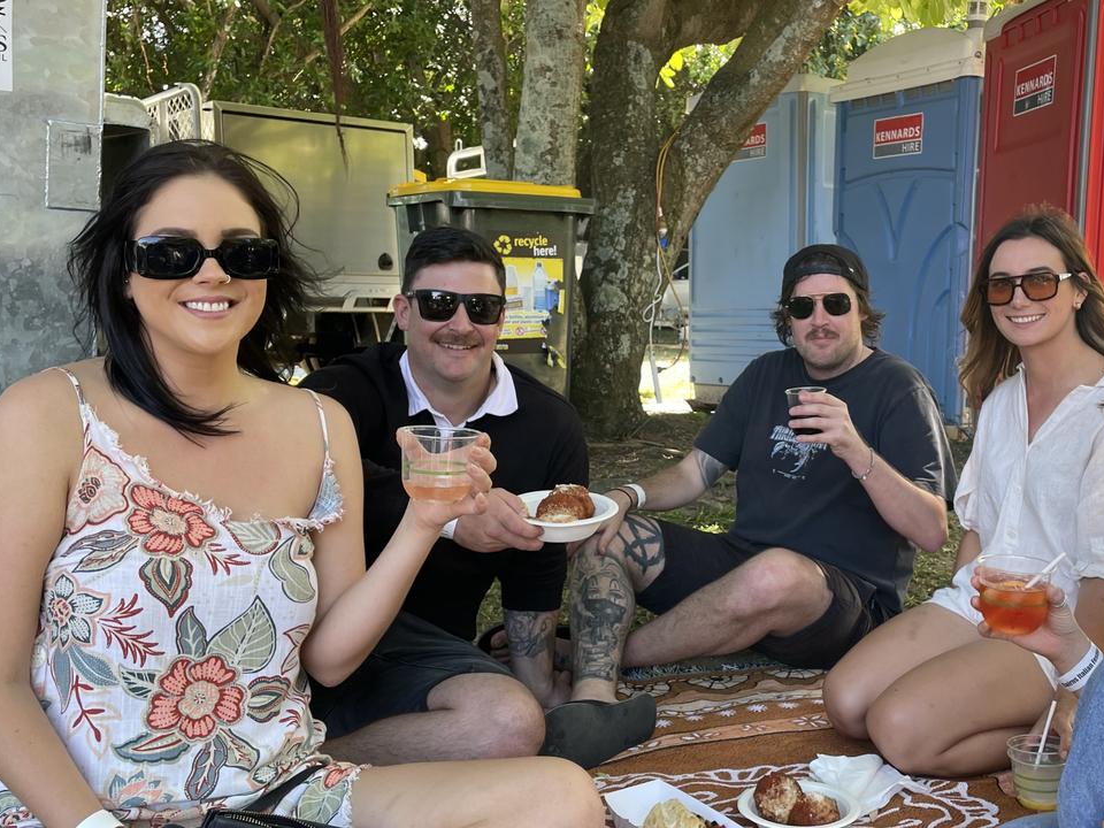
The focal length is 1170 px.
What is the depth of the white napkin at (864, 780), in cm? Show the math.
Edge pixels: (809, 764), (920, 787)
True span: about 30.8 cm
Span in pixels = sqrt((920 - 809)^2 + (787 - 764)^2) = 113 px
Depth = focal length * true span / span in pixels = 1170 * 30.8 / 113 = 318.9 cm
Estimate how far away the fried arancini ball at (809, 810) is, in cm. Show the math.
Edge pixels: (787, 816), (840, 816)
True span: about 12.5 cm
Span in pixels = 840 - 787 = 53 px
Depth = focal length * true span / span in pixels = 1170 * 12.5 / 53 = 275.9 cm
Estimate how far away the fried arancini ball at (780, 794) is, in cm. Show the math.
Edge pixels: (777, 772), (777, 823)
True span: about 12.0 cm
Span in pixels = 823 - 772 = 51 px
Depth = focal length * true span / span in pixels = 1170 * 12.0 / 51 = 275.3 cm
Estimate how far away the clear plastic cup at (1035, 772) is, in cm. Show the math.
Edge pixels: (1035, 734), (1035, 812)
True span: about 19.5 cm
Span in pixels = 812 - 734 = 78 px
Depth = focal length * true span / span in pixels = 1170 * 19.5 / 78 = 292.5 cm
